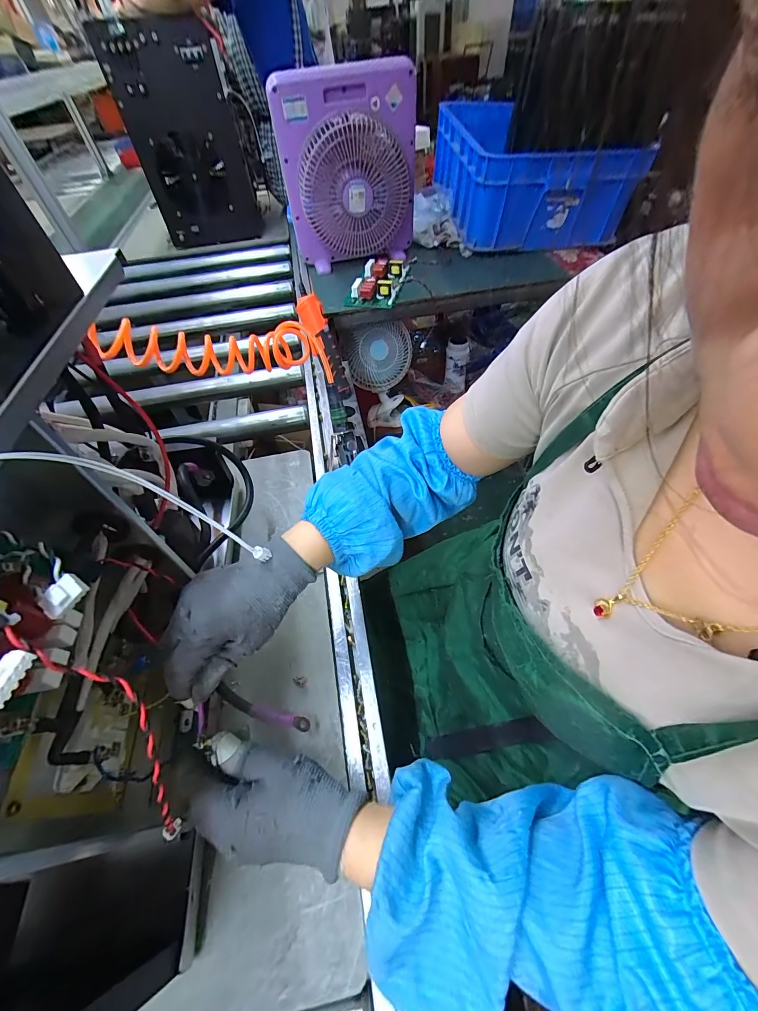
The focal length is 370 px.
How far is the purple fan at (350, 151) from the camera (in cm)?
86.1
